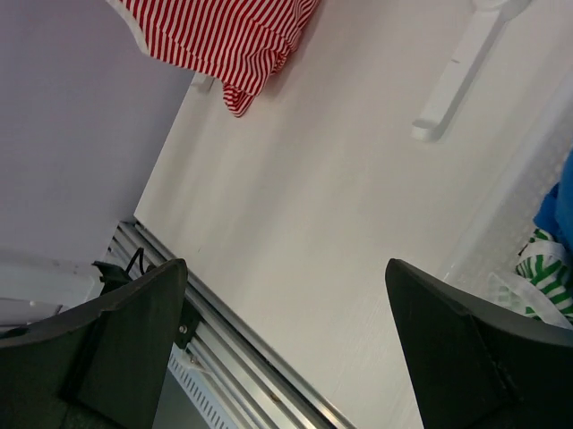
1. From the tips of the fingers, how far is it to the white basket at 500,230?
29.2 cm.
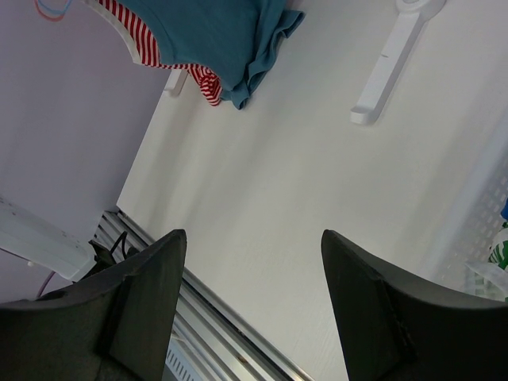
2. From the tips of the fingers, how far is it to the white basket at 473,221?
28.7 cm.
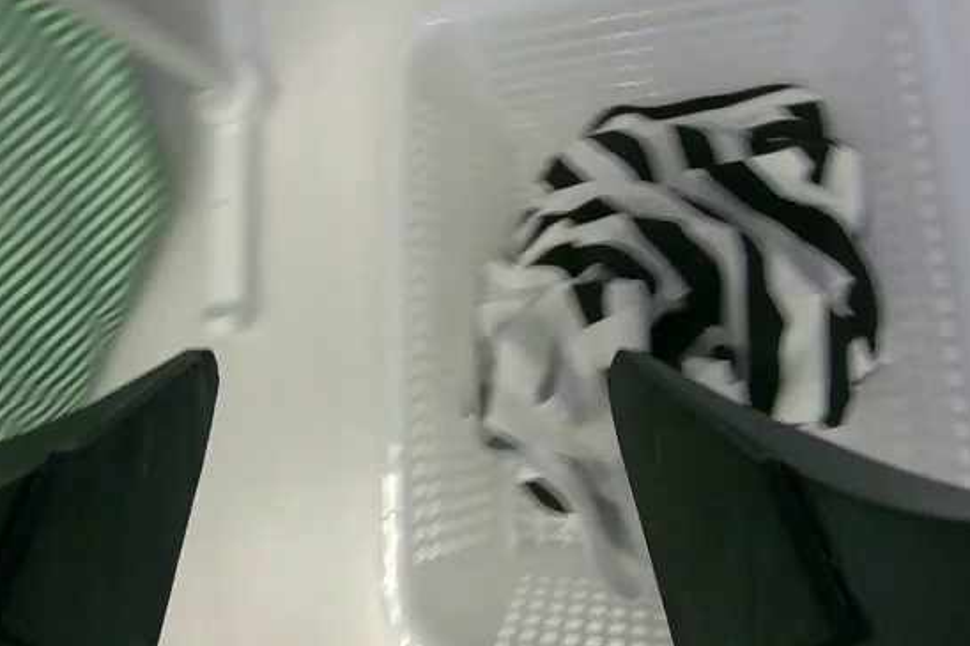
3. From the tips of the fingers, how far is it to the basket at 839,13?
31.4 cm.
